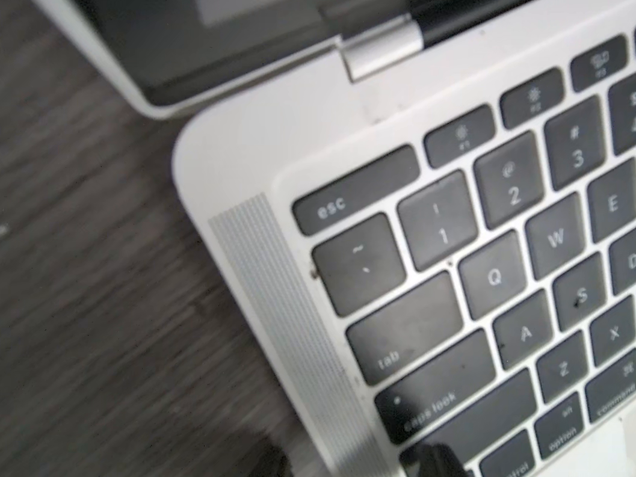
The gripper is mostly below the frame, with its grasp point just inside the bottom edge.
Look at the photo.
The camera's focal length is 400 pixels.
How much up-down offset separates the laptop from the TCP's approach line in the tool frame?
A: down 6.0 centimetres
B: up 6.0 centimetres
B

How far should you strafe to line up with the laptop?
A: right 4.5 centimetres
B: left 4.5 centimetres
A

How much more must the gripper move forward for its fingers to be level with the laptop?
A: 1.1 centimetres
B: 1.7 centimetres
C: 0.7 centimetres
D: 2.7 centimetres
D

